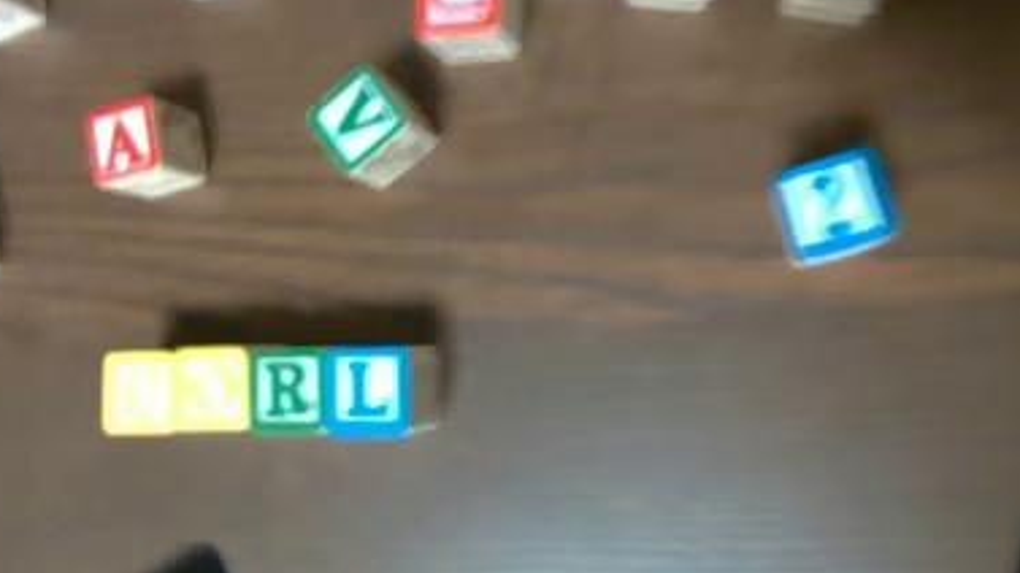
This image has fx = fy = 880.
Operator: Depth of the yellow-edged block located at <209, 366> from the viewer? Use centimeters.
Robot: 31.6 cm
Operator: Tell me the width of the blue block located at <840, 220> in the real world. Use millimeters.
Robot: 36 mm
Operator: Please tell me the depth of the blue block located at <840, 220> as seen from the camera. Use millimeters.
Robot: 277 mm
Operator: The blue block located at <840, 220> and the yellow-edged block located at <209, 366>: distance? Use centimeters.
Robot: 22.6 cm
